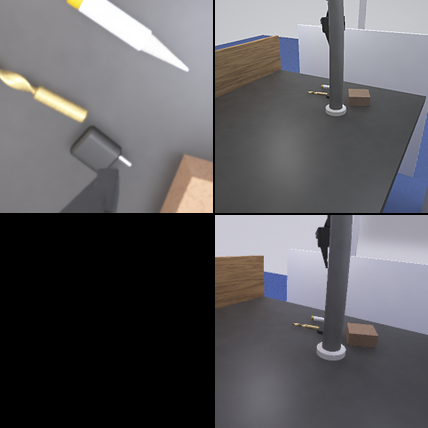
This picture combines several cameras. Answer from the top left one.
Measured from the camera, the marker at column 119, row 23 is 31 cm away.
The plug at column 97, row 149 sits 35 cm from the camera.
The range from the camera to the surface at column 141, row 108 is 35 cm.
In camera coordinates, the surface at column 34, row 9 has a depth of 33 cm.
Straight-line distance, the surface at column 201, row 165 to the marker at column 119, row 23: 15 cm.
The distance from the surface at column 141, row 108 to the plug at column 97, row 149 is 6 cm.
